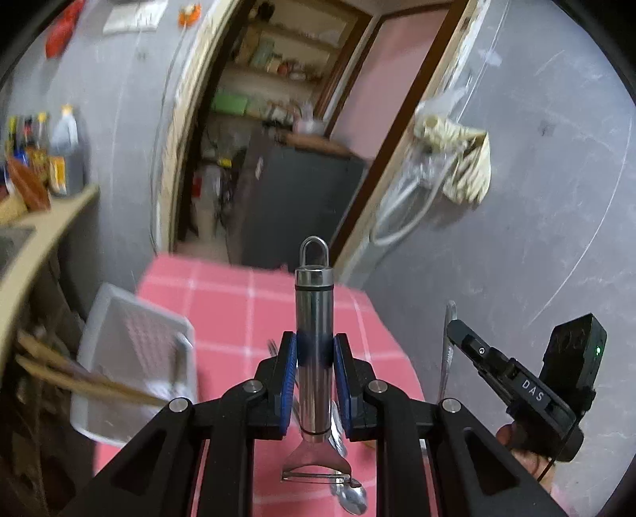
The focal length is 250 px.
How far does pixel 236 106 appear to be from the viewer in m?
1.325

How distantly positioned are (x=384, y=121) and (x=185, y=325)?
1307 millimetres

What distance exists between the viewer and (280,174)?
1.024 m

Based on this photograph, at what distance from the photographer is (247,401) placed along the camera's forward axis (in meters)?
0.071

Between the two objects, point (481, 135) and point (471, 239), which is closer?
point (481, 135)

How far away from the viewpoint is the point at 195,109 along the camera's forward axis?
0.517 meters

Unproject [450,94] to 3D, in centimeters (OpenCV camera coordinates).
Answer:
(44.9, -60.2, 54.4)

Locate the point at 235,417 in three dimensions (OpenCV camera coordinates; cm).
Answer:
(-2.4, 4.3, 6.3)

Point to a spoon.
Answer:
[352, 499]

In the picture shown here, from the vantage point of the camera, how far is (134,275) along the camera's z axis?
71.9cm

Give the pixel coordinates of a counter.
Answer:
(36, 247)

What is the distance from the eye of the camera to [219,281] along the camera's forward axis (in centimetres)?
40.1

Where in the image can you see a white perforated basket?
[135, 358]

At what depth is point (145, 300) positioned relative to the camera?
32.2cm

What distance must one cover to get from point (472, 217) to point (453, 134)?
0.265 m

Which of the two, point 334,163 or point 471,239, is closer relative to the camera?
point 471,239

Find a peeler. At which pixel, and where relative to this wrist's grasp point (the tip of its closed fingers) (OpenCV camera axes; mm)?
[314, 310], offset (0, -19, -16)

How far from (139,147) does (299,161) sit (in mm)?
702

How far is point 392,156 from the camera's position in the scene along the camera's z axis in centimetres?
76.5

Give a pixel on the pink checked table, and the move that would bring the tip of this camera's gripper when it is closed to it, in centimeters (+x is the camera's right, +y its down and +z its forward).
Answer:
(223, 302), offset (-14.7, 0.7, 24.5)

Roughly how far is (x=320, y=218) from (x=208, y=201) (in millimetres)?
796

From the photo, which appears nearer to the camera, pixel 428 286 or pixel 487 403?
pixel 487 403
